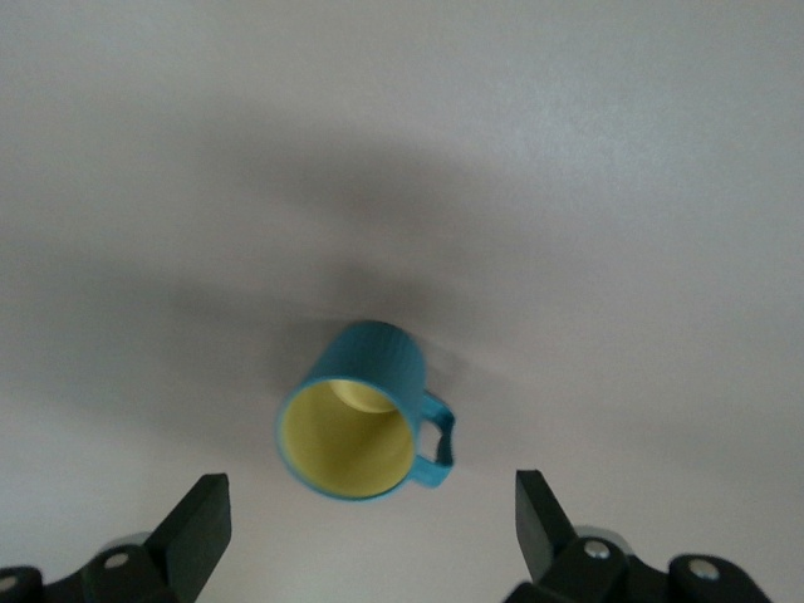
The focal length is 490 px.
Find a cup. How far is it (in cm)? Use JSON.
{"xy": [349, 421], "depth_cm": 35.5}
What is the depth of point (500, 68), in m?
0.291
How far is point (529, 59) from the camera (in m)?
0.287
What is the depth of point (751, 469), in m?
0.351
